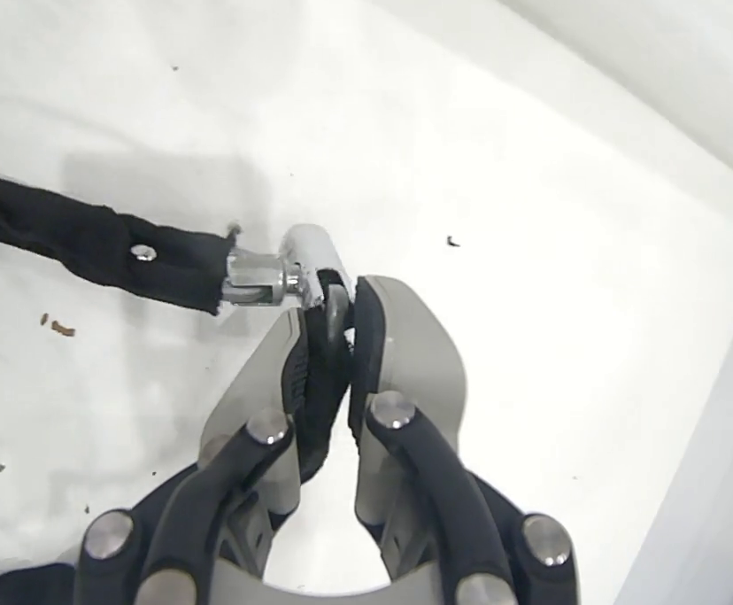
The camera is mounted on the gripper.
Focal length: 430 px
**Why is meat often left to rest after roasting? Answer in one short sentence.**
Resting helps the meat keep more of its juices when it is cut.

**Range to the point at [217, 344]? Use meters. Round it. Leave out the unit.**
0.17

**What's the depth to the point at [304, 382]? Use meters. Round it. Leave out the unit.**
0.11

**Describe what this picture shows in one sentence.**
A two-fingered robot gripper is at a metal fitting joined to a dark fabric strap, above a pale surface with a few small bits of debris.

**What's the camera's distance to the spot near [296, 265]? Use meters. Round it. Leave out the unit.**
0.13

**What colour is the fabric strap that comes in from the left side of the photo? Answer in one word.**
Black

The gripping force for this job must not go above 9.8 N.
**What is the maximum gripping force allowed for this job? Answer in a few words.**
9.8 N

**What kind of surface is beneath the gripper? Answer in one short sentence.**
It is a plain white surface with a few small specks of debris on it.

